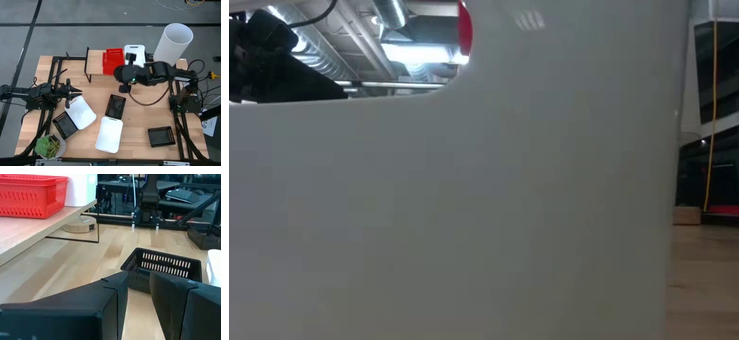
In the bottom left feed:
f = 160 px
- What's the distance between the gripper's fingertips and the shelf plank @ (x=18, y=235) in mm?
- 203 millimetres away.
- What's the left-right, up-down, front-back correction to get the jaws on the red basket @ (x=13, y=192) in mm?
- Approximately 197 millimetres to the left, 56 millimetres up and 188 millimetres forward.
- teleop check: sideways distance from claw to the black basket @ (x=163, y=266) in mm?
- 97 millimetres to the right or so.
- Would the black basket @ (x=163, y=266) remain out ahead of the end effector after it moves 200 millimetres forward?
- yes
